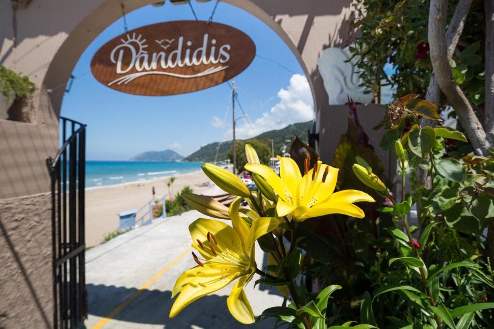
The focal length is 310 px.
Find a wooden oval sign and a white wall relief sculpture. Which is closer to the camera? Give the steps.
Wooden oval sign: pixel (172, 58), depth ≈ 250.5 cm
White wall relief sculpture: pixel (341, 77), depth ≈ 220.5 cm
Comparison: 220.5 < 250.5
Closer to the camera: white wall relief sculpture
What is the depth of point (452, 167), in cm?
106.5
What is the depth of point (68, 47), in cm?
271.6
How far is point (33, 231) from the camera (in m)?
2.504
